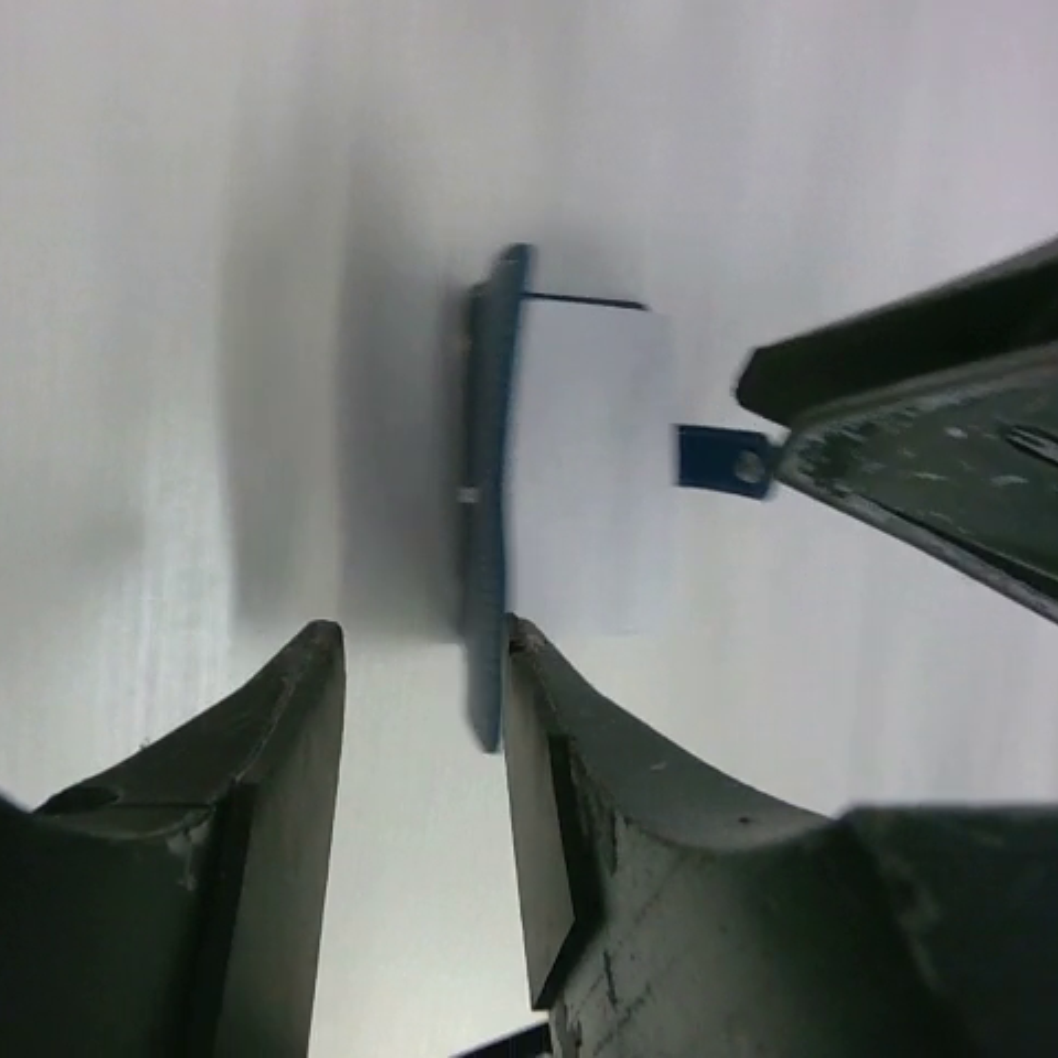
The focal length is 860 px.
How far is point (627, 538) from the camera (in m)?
0.292
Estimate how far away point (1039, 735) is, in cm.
55.3
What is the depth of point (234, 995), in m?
0.066
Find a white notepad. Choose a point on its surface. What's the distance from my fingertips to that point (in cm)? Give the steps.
Where the fingertips would meet: pixel (420, 641), depth ≈ 14.9 cm
White notepad: pixel (591, 461), depth ≈ 27.6 cm
Ahead = object depth - fingertip depth = 27.6 - 14.9 = 12.7 cm
Right of the fingertips ≈ 5.6 cm
Down from the fingertips ≈ -4.1 cm
Distance = √(ahead² + right² + down²) = √(12.7² + 5.6² + (-4.1)²) = 14.5 cm
